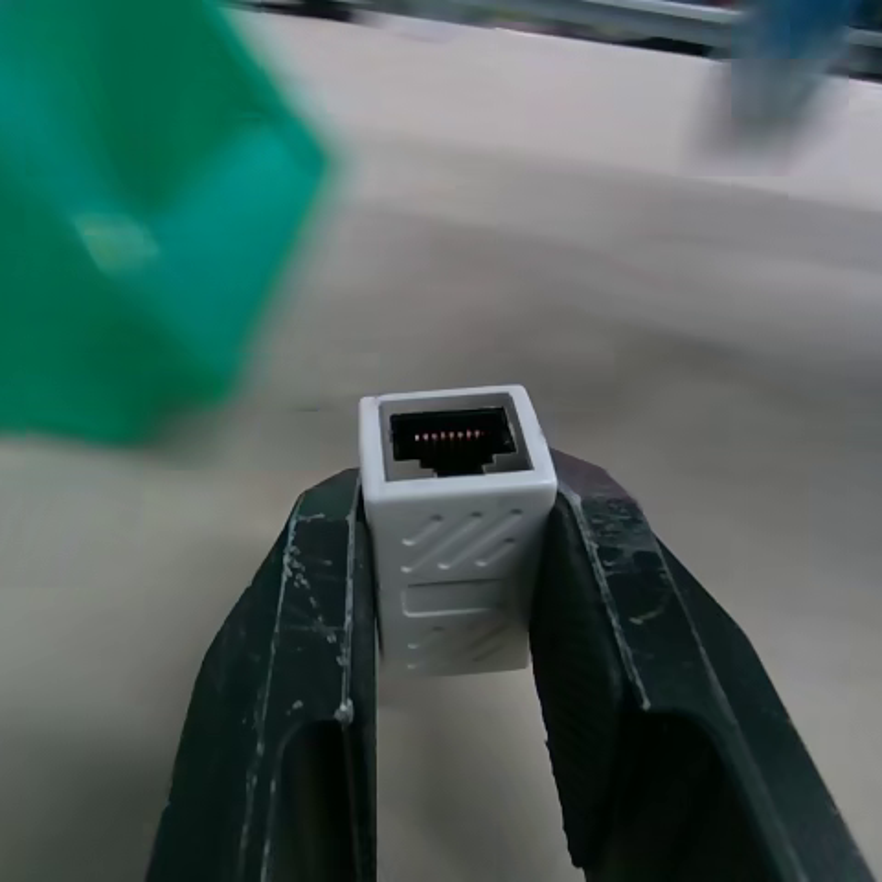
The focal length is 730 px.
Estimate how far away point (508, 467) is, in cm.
8.2
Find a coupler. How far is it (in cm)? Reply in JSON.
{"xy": [454, 522], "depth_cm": 7.8}
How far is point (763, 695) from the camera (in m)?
0.059
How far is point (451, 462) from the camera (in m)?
0.089
